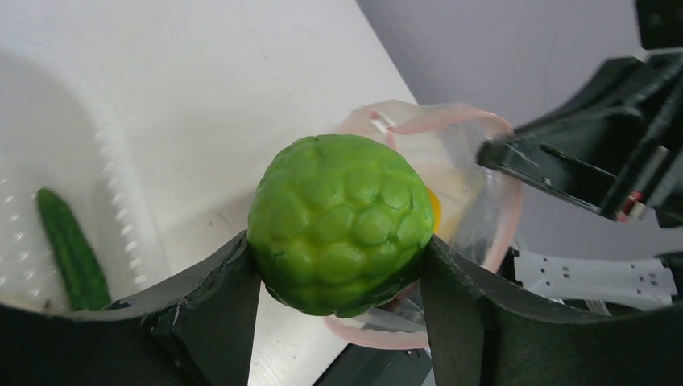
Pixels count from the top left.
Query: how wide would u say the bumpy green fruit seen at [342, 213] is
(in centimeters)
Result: 6.1 cm
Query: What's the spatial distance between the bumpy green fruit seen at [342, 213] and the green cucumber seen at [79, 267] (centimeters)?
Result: 30.3 cm
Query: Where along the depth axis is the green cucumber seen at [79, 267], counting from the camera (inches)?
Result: 11.8 in
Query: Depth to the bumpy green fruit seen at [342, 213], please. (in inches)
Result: 4.3 in
